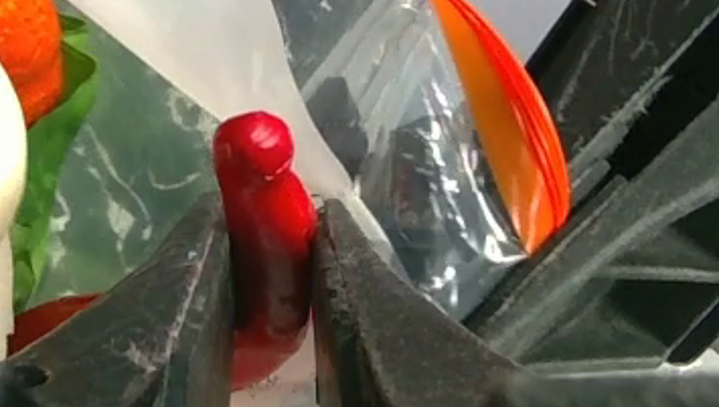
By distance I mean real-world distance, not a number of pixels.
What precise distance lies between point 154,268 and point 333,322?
26 millimetres

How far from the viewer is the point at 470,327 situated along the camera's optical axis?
0.448ft

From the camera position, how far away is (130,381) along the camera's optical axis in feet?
0.245

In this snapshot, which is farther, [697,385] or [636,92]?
[636,92]

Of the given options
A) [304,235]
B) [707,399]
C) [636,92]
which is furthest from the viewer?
[636,92]

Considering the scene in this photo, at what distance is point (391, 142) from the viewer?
14.0 centimetres

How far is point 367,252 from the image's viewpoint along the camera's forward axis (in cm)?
11.7

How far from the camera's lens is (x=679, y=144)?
0.150 meters

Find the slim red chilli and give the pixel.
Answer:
[258,191]

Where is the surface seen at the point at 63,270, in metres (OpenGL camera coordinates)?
(-0.132, -0.030, -0.387)

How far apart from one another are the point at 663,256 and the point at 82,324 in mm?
115

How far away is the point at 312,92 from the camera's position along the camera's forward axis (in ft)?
0.485

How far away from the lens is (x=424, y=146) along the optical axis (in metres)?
0.138

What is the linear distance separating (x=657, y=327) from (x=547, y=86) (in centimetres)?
6.0

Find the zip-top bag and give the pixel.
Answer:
[389,75]

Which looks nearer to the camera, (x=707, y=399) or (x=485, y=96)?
(x=707, y=399)

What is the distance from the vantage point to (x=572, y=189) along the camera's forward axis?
15.2cm

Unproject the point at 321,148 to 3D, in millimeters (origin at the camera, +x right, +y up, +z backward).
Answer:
(-7, 9, -144)

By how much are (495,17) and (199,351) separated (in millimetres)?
658
